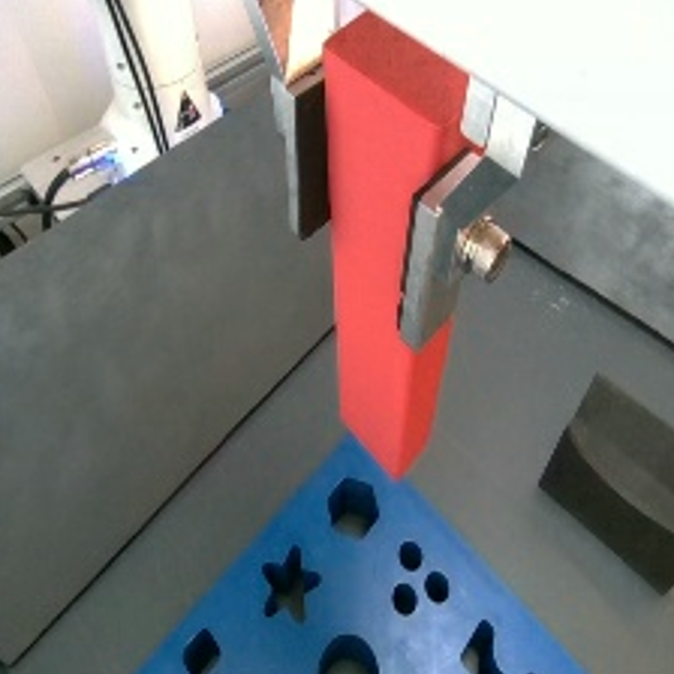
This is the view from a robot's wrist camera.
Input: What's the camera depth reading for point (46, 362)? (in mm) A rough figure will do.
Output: Roughly 390 mm.
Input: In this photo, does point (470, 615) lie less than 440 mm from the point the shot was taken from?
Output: Yep.
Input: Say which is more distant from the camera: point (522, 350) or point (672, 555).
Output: Point (522, 350).
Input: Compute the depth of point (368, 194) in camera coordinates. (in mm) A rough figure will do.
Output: Roughly 145 mm.
